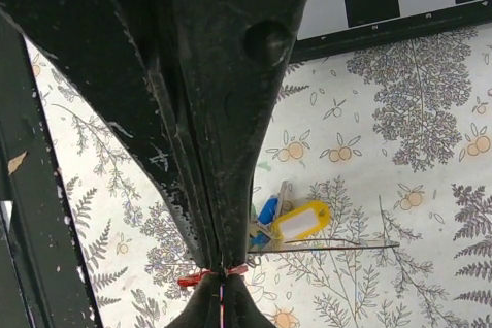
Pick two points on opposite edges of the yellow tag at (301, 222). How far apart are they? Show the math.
Real size ≈ 4.7 cm
Opposite edges: (273, 236), (328, 209)
Size in the image = √((328 − 273)² + (236 − 209)²) = 61 px
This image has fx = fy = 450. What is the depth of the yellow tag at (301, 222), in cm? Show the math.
Distance = focal length × real size / size in the image = 450 × 4.7 / 61 = 34.7 cm
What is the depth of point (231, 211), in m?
0.111
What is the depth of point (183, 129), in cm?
9.0
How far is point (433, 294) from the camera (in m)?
0.327
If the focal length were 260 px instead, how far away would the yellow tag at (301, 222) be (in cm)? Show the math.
Distance = focal length × real size / size in the image = 260 × 4.7 / 61 = 20.0 cm
